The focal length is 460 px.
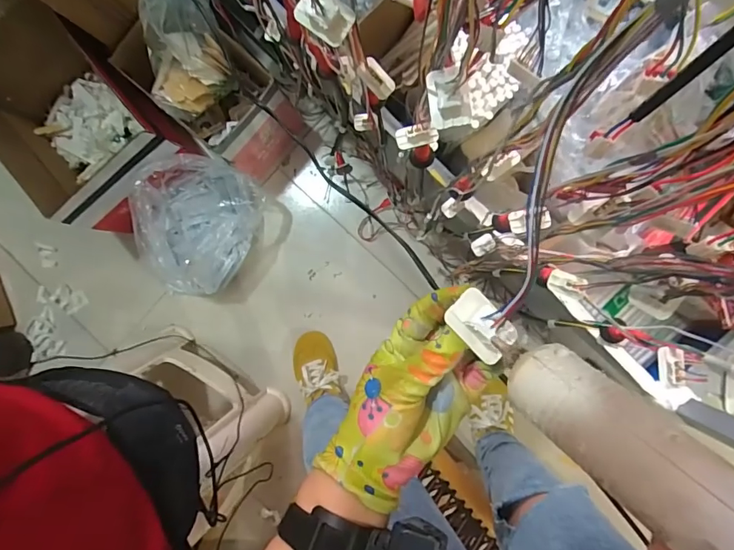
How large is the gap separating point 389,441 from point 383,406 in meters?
0.02

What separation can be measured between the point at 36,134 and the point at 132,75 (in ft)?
1.22

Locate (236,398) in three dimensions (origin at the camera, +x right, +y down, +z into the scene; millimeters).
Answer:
(-265, 250, 921)

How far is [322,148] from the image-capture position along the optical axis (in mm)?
1083

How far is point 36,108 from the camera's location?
1125 millimetres

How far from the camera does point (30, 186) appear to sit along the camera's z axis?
34.23 inches

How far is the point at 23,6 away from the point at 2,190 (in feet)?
1.53

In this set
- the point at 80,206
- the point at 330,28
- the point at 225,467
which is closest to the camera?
the point at 330,28

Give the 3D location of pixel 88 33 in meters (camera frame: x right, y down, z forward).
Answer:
(-0.510, -0.442, 0.828)

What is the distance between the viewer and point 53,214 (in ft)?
2.74

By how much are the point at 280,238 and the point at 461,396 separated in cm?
81.1

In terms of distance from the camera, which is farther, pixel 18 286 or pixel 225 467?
pixel 18 286

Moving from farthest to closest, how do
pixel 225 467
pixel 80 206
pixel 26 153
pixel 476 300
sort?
pixel 26 153 → pixel 80 206 → pixel 225 467 → pixel 476 300

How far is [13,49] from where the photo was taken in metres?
1.05

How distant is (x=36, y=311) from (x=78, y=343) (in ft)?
0.52

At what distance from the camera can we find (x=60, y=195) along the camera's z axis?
94.2cm

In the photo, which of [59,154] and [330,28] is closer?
[330,28]

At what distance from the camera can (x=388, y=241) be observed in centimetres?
105.2

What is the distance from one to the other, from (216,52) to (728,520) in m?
0.95

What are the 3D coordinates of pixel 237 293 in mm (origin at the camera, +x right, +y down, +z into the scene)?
(-301, 43, 1060)

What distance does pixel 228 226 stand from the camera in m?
0.98

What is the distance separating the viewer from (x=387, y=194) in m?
1.03

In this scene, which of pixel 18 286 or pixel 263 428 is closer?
pixel 263 428
